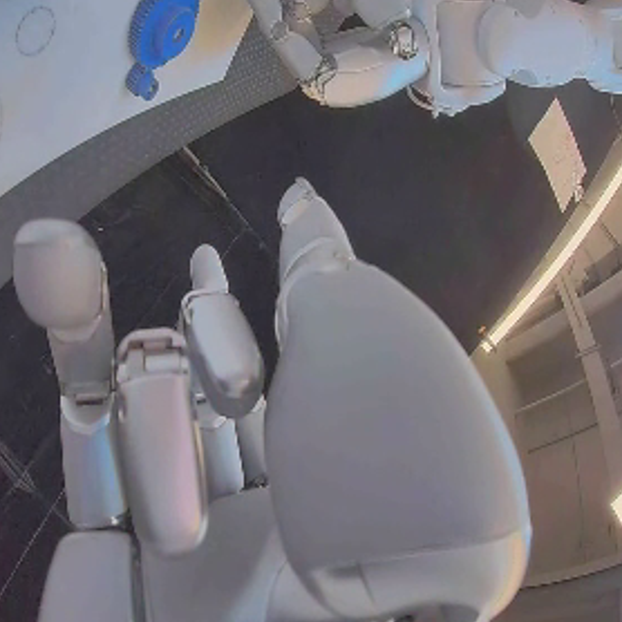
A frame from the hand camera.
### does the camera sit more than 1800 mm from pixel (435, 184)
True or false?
false

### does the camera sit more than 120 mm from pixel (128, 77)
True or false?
true

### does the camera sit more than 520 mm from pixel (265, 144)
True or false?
true

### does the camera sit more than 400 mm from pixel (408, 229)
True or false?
true

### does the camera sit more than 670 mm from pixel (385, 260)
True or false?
true

